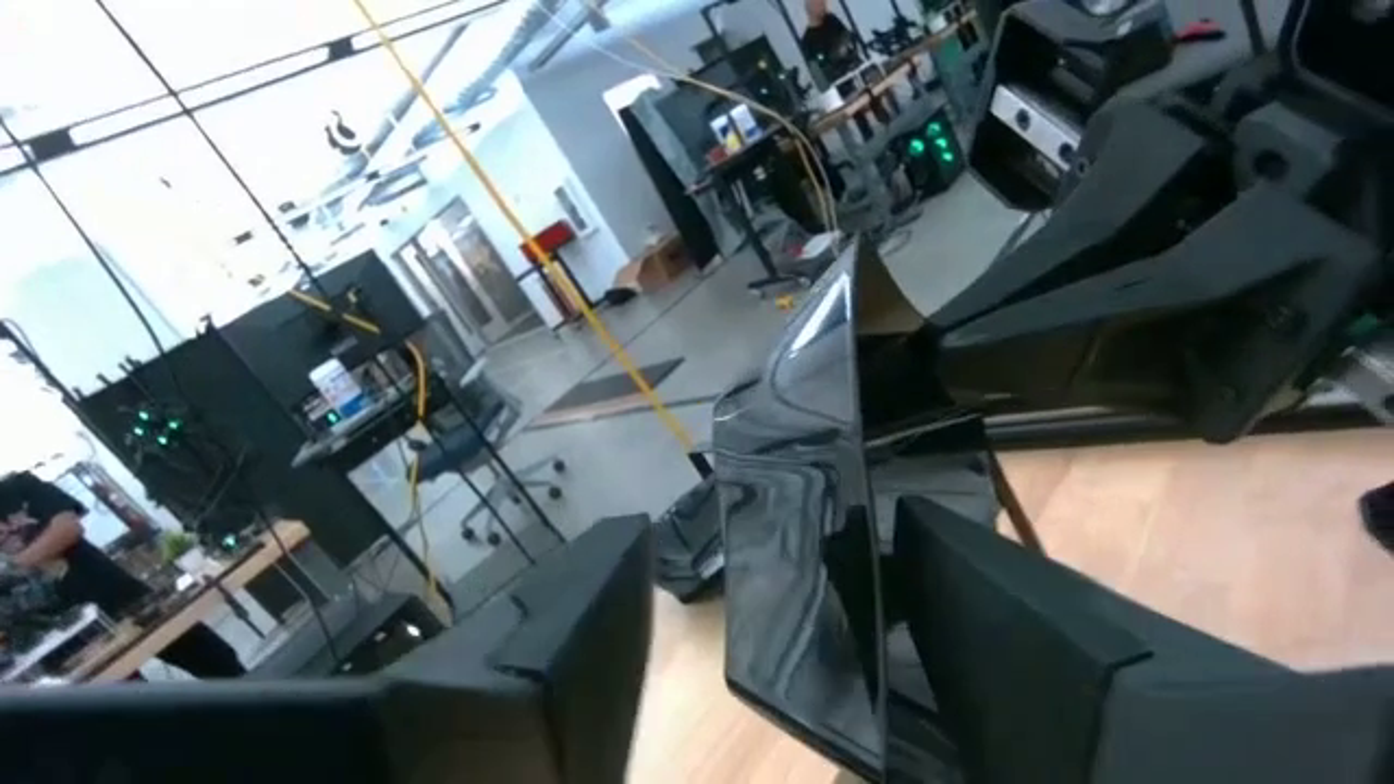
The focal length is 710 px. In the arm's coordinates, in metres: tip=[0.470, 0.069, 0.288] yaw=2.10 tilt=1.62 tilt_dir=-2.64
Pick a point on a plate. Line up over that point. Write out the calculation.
Plate: pixel (802, 512)
Where the gripper would land: (767, 521)
Gap right in the image ≈ 0.006 m
Gap up in the image ≈ -0.004 m
Image right, in the arm's axes = (cos(yaw), sin(yaw)) = (cos(2.10), sin(2.10)) = (-0.505, 0.863)
Image up, in the arm's axes = (-sin(yaw), cos(yaw)) = (-0.863, -0.505)
Move = gap right × image right + gap up × image up = 0.006 × (-0.505, 0.863) + (-0.004) × (-0.863, -0.505) = (0.000, 0.007) m
Goal = tip + move = (0.470, 0.069) + (0.000, 0.007) = (0.470, 0.076) m
Length of the move = √(0.000² + 0.007²) = 0.007 m
Lined up to begin with (within 0.02 m)? 0.007 < 0.02, so yes
